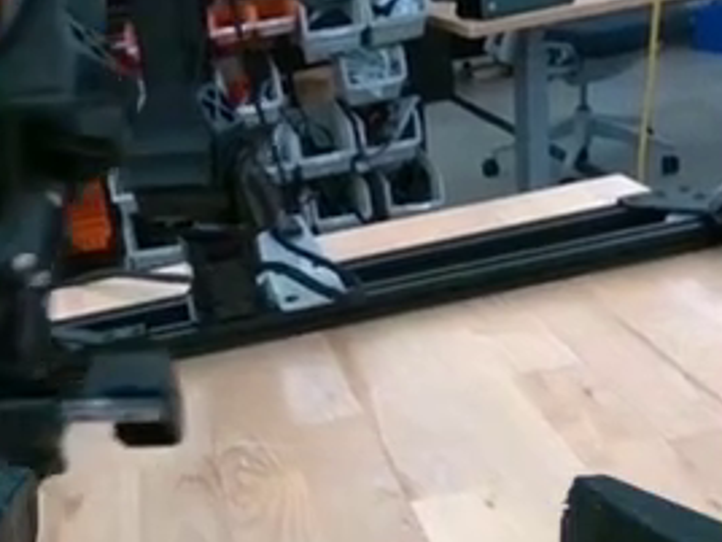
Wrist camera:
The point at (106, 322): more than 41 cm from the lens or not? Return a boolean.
true
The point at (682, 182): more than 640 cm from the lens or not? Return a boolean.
false
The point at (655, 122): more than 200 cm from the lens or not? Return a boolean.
true
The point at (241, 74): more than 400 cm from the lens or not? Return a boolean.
false
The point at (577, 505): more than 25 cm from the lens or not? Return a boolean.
false
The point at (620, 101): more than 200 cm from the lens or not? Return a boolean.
true
